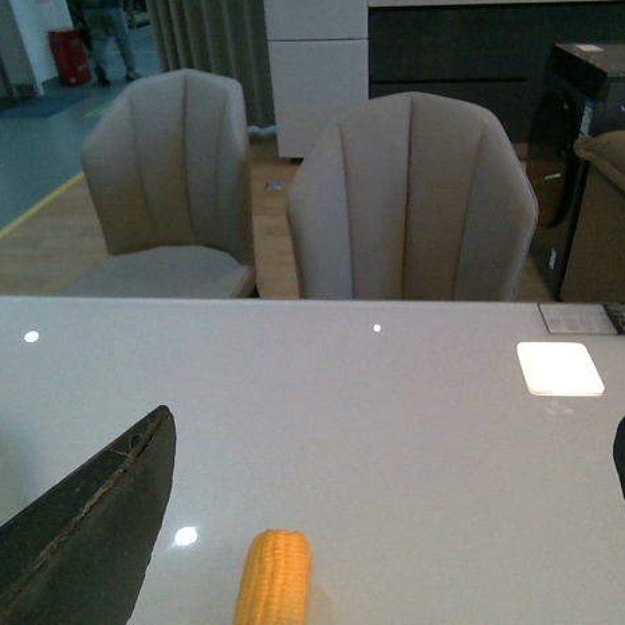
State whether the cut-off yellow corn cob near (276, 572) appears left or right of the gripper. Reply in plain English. To line up with the cut-off yellow corn cob near (276, 572), the gripper must shift left.
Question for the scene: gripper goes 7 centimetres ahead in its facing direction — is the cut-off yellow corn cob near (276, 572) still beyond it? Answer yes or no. yes
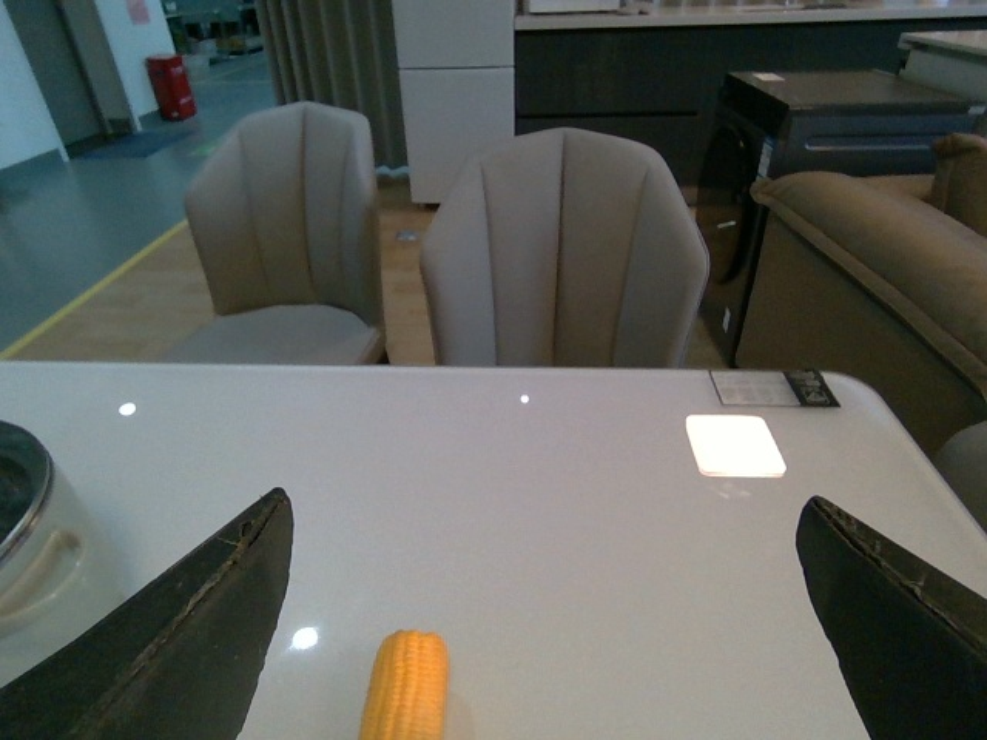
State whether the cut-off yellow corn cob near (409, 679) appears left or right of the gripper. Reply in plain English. To line up with the cut-off yellow corn cob near (409, 679), the gripper must shift left.
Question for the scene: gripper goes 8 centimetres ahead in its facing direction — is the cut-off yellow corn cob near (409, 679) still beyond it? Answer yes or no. yes
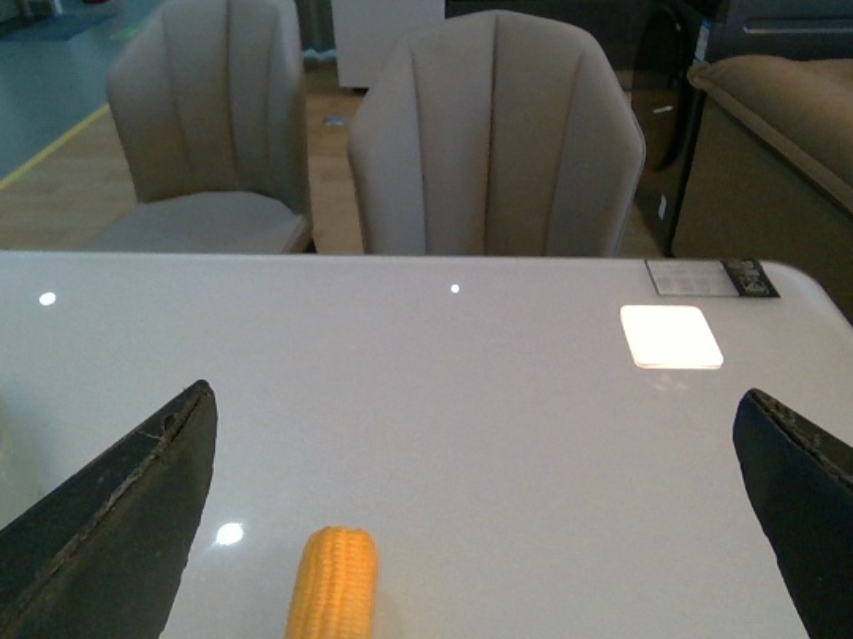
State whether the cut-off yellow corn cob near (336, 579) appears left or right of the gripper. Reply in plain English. To line up with the cut-off yellow corn cob near (336, 579), the gripper must shift left.
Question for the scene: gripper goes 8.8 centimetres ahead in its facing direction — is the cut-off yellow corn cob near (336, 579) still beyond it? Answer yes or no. yes
